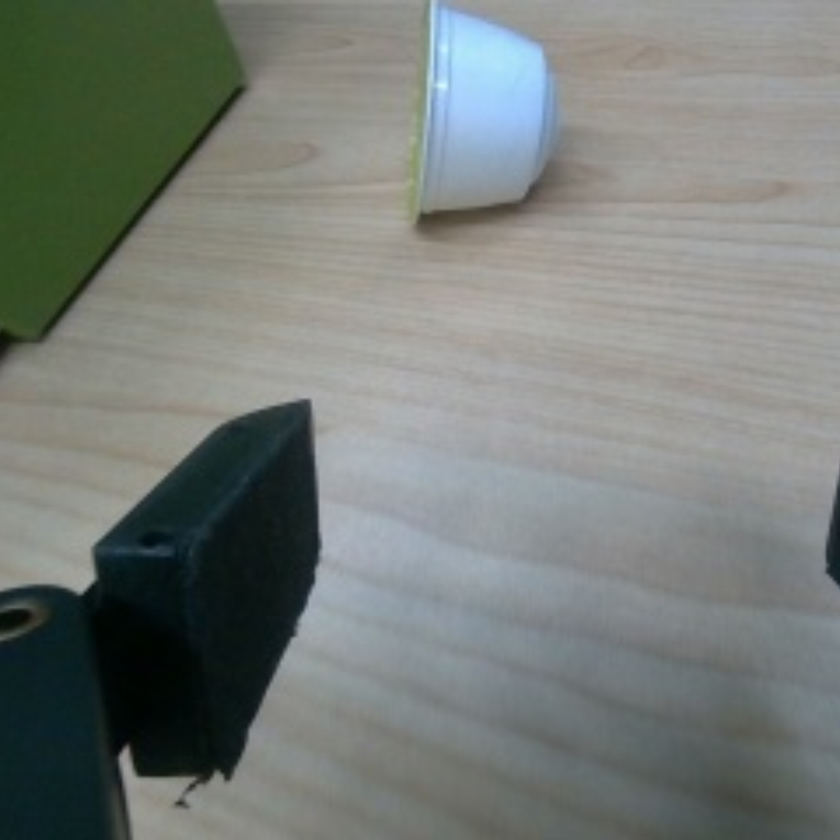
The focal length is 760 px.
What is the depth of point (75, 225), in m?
0.20
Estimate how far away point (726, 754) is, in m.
0.12
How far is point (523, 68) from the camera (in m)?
0.17
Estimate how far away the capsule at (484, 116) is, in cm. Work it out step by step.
Real size ≈ 3.3 cm
Edges: (420, 109), (556, 124)
Size in pixels = sqrt((556 - 420)^2 + (124 - 109)^2) = 137 px
Depth = focal length * real size / size in pixels = 760 * 3.3 / 137 = 18.3 cm
